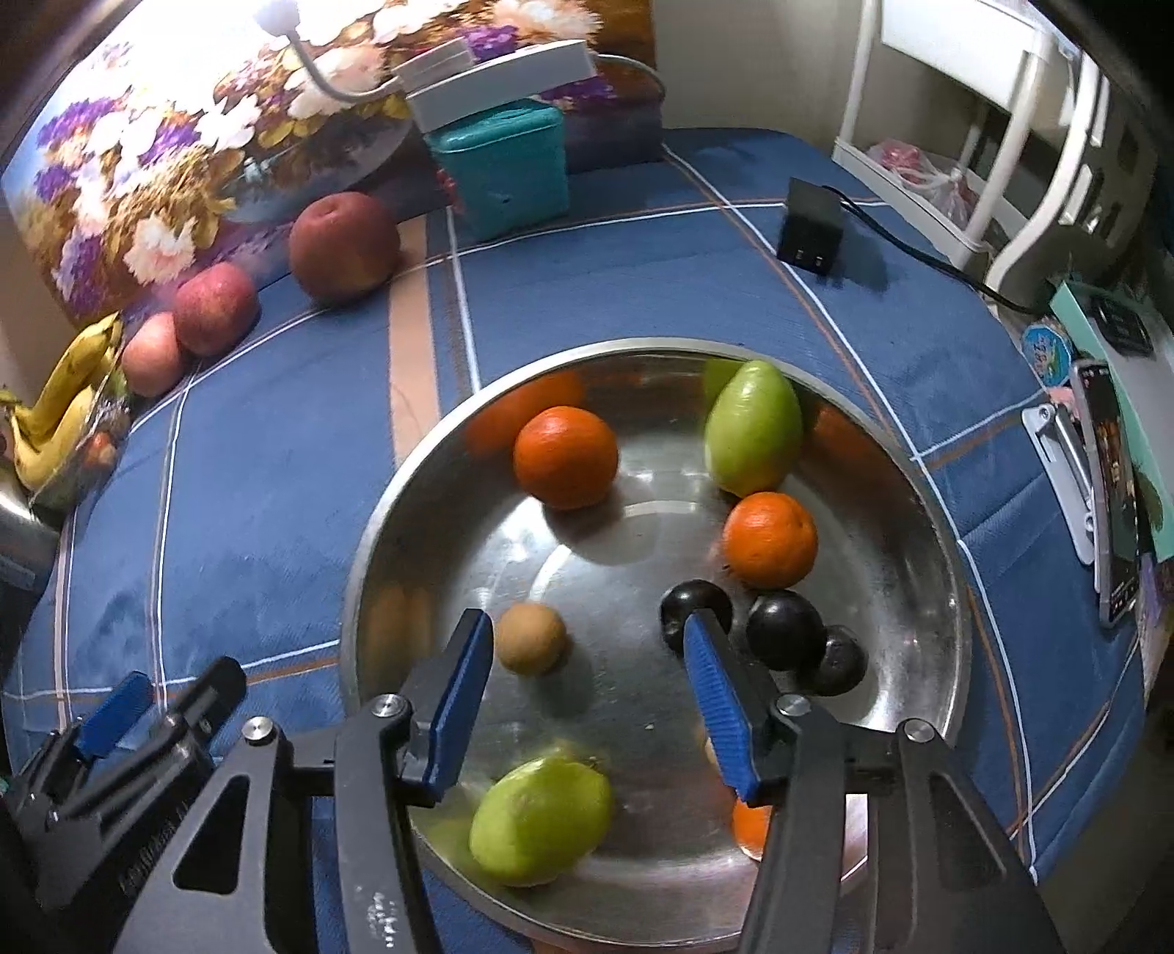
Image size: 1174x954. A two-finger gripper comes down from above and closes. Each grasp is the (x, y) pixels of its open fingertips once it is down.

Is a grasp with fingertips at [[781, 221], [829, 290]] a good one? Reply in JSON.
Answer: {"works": false, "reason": "finger_hits_object"}

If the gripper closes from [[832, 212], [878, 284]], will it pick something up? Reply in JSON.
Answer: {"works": false, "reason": "slips"}

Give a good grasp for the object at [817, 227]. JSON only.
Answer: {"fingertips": [[764, 221], [845, 250]]}

